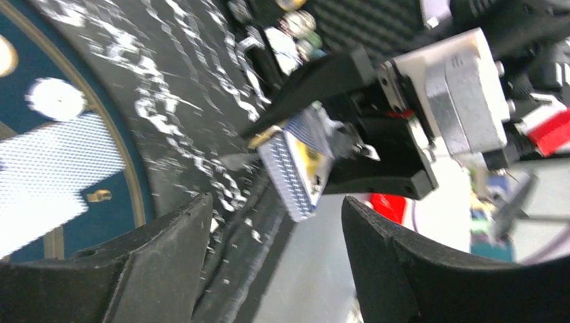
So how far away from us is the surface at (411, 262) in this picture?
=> About 7 centimetres from the camera.
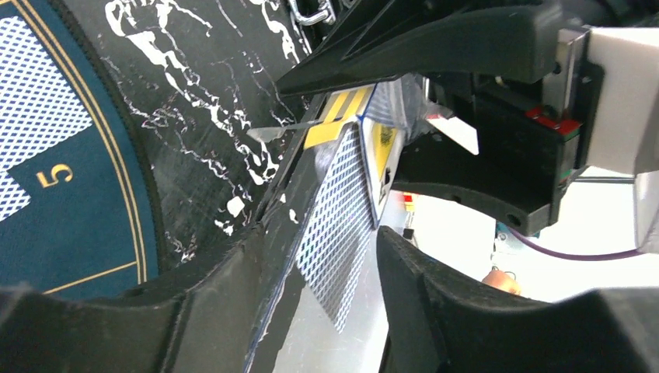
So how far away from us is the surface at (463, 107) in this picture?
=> About 18 centimetres from the camera.
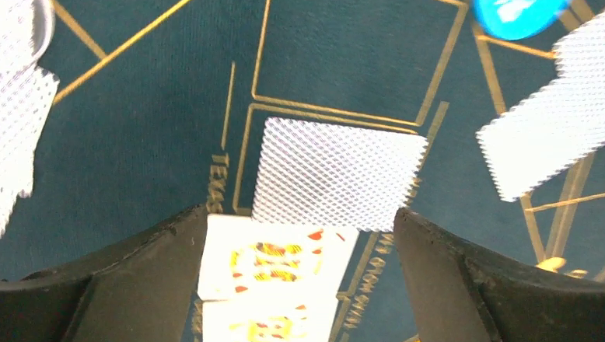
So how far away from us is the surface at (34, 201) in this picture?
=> About 16 centimetres from the camera.
